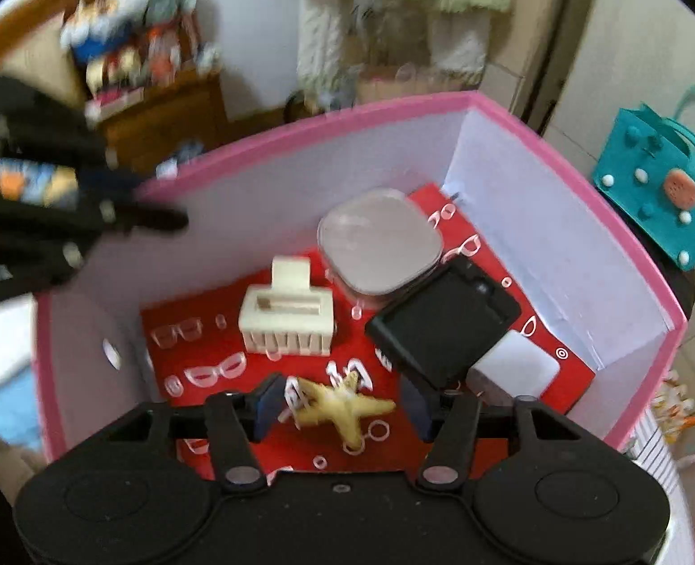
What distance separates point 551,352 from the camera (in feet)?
0.64

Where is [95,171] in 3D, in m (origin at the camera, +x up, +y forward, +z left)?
(0.053, 0.113, 0.113)

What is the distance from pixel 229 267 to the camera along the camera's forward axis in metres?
0.22

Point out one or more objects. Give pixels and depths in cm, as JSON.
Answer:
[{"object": "black phone case", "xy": [443, 325], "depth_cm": 19.9}, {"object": "white charger block", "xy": [515, 370], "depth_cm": 17.1}, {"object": "rounded grey case", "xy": [378, 242], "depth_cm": 21.8}, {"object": "pink box", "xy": [571, 172], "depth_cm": 16.1}, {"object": "golden starfish", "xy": [347, 408], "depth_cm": 17.4}]

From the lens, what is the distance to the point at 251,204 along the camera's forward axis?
18.9 cm

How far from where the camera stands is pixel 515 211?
0.21 metres

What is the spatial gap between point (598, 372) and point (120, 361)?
1.038ft

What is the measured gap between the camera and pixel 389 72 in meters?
0.93

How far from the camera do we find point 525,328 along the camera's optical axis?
0.678ft

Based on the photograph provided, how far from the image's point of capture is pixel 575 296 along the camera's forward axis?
0.621 ft

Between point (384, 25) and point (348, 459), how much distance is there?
1.42 meters

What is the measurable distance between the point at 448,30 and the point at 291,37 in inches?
27.19

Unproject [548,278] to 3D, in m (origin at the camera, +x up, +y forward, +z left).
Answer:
(0.005, 0.207, -0.143)

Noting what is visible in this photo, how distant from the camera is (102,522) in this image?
0.106ft

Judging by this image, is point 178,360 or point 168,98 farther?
point 168,98

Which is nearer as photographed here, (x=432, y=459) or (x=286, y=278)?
(x=432, y=459)

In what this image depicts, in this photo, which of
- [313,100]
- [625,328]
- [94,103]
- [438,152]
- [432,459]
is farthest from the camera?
[313,100]

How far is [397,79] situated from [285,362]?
39.65 inches
